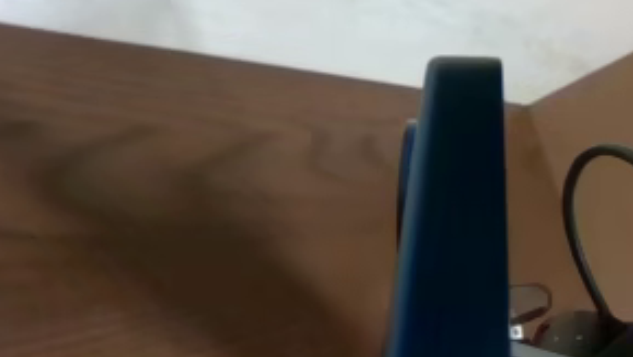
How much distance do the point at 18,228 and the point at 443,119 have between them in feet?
1.275

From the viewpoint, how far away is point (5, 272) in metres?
0.419

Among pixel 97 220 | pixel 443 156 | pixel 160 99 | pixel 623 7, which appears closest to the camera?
pixel 443 156

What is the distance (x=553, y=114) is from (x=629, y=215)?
0.195m

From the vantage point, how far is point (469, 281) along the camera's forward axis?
7.3 centimetres

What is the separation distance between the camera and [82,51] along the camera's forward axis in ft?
1.679

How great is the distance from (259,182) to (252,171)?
0.034 feet

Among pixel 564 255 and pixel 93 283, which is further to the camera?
pixel 564 255

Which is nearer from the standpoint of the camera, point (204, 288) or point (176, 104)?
point (204, 288)

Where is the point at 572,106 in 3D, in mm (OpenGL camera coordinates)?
(390, 110, -1034)

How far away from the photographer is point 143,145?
520mm

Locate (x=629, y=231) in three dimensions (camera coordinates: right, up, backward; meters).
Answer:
(0.454, -0.078, -0.977)

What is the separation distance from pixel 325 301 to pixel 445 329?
0.529 m

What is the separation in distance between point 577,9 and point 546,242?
1.288 feet

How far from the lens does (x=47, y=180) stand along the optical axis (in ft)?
1.500

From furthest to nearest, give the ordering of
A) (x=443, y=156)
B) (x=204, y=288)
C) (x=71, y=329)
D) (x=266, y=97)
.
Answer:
(x=266, y=97), (x=204, y=288), (x=71, y=329), (x=443, y=156)

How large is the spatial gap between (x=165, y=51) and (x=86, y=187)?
0.140 metres

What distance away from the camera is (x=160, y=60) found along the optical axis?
0.562 metres

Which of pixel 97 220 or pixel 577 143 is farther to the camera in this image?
pixel 577 143

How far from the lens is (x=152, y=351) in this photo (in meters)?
0.464

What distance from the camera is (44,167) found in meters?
0.459

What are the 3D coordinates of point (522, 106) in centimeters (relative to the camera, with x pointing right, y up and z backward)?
(32.1, 11.3, -107.5)

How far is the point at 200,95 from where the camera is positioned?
0.576 metres
